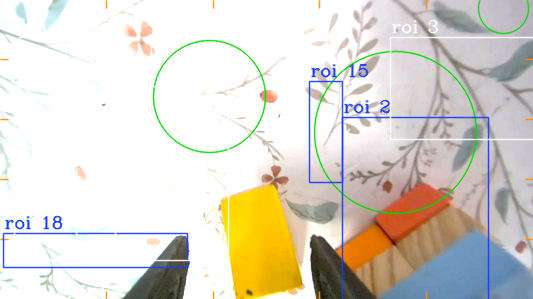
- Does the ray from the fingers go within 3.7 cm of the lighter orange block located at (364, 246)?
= no
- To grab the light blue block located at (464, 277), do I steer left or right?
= right
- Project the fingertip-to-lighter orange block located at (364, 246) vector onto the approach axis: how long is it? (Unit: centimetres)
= 0.7
